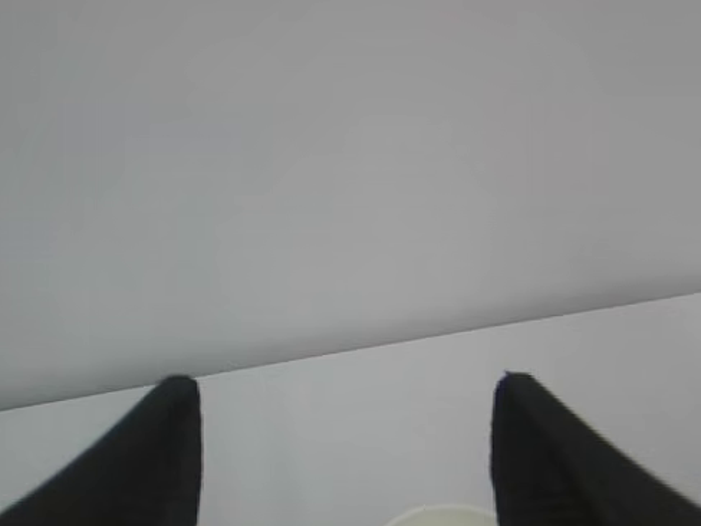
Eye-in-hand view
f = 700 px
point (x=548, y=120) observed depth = 44.3 cm
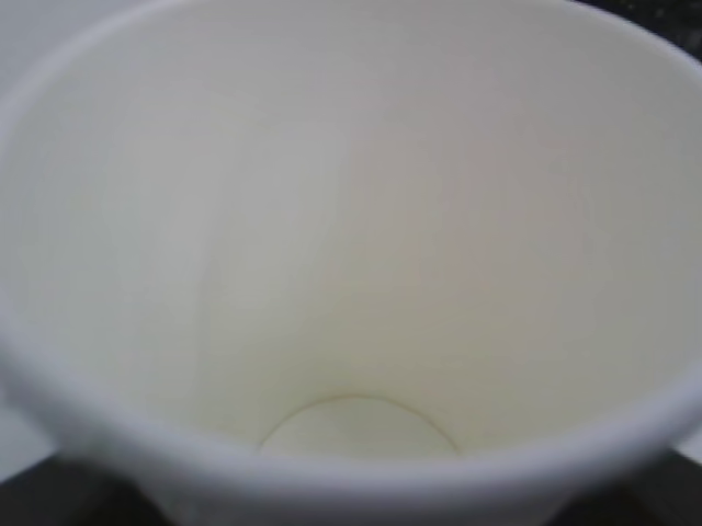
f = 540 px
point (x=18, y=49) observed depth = 37.3 cm
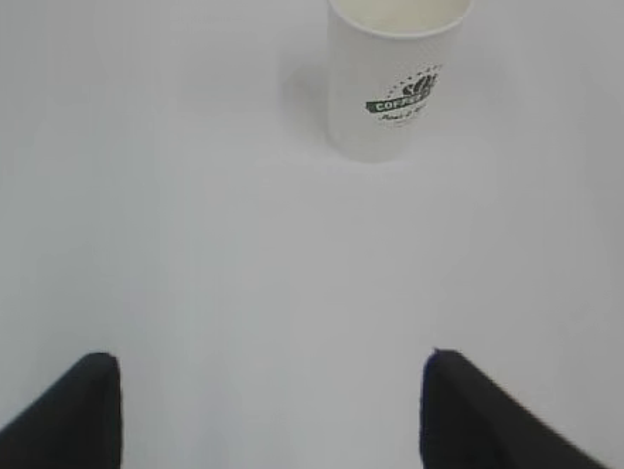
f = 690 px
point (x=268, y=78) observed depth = 52.7 cm
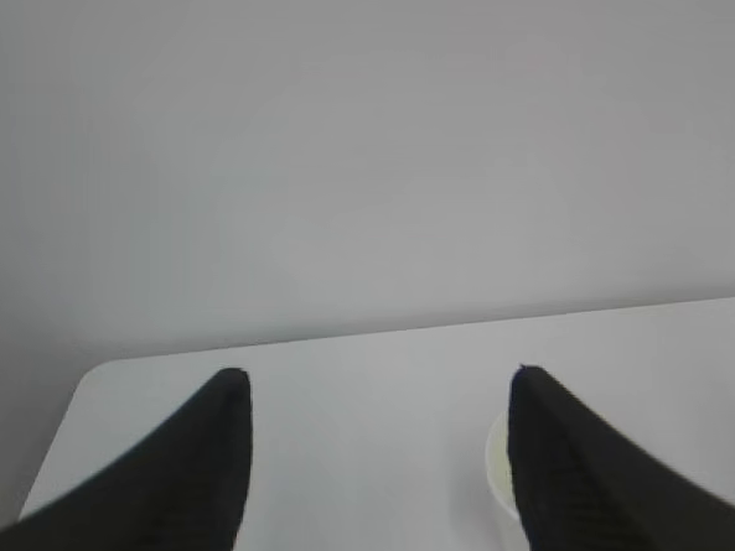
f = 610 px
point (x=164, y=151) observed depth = 52.0 cm
